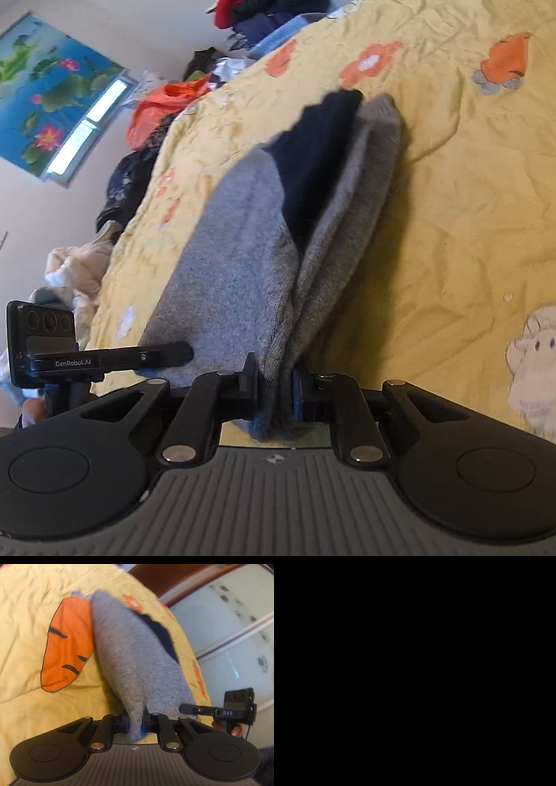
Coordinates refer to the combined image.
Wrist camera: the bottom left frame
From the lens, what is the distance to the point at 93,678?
163 mm

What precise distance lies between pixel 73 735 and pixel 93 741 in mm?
13

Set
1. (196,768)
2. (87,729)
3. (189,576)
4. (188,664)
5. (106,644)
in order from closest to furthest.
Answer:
(196,768) < (87,729) < (106,644) < (188,664) < (189,576)

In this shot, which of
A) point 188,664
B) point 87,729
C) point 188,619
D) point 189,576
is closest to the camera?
point 87,729

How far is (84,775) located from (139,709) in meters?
0.094

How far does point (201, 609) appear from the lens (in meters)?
1.110

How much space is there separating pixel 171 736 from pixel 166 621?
0.627 metres

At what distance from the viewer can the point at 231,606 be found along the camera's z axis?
2.775 feet

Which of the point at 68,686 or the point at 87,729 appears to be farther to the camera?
the point at 68,686

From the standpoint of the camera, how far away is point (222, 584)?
89.8 centimetres

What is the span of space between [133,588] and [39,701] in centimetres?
57.0

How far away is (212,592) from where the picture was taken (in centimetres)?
100.0

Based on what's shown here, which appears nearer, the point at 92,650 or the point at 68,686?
the point at 68,686

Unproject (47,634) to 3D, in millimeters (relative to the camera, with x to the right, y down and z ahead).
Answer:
(-116, -56, 133)

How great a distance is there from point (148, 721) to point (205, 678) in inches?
42.48

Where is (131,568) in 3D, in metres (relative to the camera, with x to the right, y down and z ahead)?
(-0.059, -1.977, 1.695)

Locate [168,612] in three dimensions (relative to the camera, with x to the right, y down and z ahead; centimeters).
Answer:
(23.6, -45.6, 78.8)

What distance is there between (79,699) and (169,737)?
11.2 centimetres

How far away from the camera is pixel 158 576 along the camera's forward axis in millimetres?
1869

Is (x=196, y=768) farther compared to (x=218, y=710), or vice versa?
(x=218, y=710)

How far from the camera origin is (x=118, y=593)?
351mm

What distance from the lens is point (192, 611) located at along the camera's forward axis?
1190 millimetres

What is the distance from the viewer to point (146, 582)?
77.90 inches
